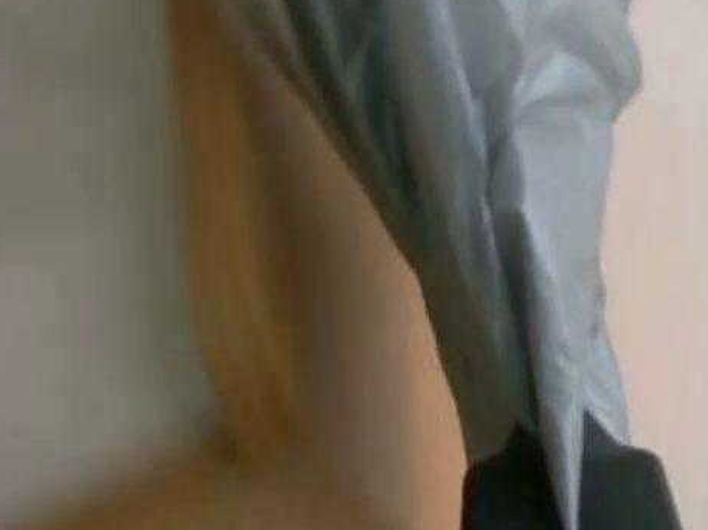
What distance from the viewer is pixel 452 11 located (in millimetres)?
125

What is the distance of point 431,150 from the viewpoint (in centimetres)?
12.3

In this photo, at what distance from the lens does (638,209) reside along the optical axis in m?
0.475

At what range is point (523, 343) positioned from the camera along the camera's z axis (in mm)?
117

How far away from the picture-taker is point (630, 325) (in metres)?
0.448

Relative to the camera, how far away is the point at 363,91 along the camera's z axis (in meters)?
0.133

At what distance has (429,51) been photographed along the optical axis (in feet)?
0.402

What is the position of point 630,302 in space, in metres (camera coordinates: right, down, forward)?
(0.175, 0.017, 0.453)

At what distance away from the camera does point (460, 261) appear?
120 millimetres

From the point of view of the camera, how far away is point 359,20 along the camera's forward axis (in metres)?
0.134
